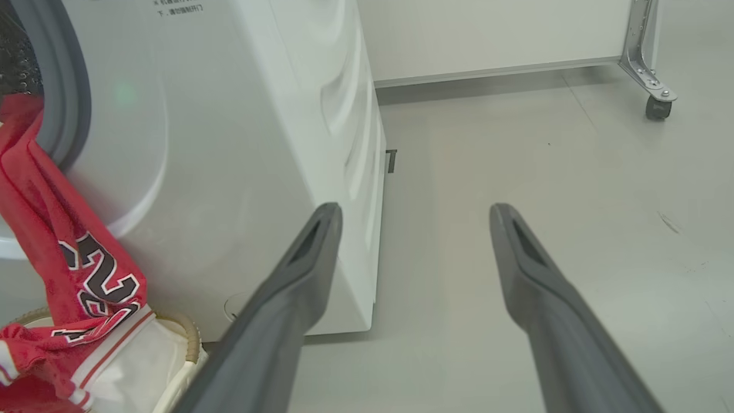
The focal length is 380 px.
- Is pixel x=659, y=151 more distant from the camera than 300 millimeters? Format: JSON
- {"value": true}
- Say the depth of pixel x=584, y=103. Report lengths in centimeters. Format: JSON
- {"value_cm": 82.9}
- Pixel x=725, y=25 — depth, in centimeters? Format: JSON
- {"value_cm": 100.3}
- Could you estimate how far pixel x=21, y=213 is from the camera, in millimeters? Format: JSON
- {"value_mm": 350}
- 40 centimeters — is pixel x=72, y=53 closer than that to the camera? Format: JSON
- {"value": true}
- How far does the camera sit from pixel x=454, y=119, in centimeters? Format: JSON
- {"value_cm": 86.7}
